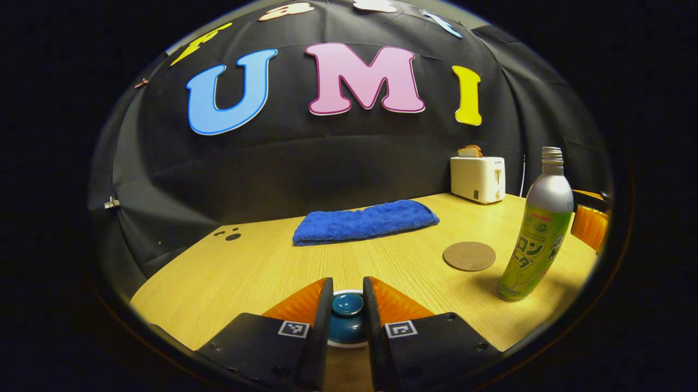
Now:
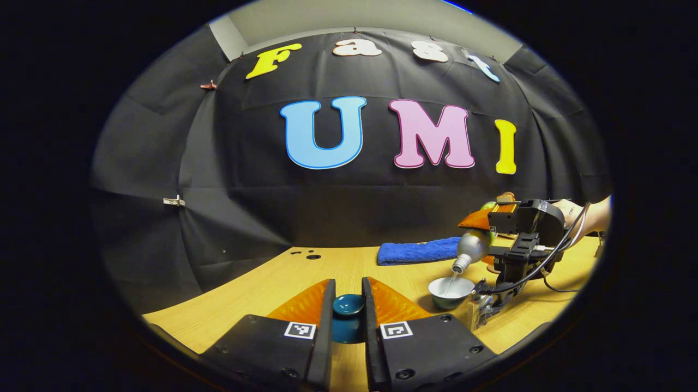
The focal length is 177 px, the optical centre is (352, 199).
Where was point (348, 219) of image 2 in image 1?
[263, 188]
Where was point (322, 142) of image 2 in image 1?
[222, 103]
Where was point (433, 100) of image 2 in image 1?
[368, 43]
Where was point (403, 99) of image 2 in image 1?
[325, 43]
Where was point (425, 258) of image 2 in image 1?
[353, 235]
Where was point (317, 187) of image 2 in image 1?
[223, 154]
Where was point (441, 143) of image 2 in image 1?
[375, 84]
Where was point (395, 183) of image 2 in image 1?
[313, 135]
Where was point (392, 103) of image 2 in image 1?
[310, 48]
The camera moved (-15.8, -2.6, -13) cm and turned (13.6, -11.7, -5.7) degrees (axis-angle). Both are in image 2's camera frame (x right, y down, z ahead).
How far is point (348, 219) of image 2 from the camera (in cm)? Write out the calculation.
Match in image 1: (263, 188)
Lens distortion: too large to triangulate
Estimated depth ~ 68.5 cm
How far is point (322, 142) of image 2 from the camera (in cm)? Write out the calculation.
Match in image 1: (222, 103)
Lens distortion: too large to triangulate
Estimated depth ~ 60.7 cm
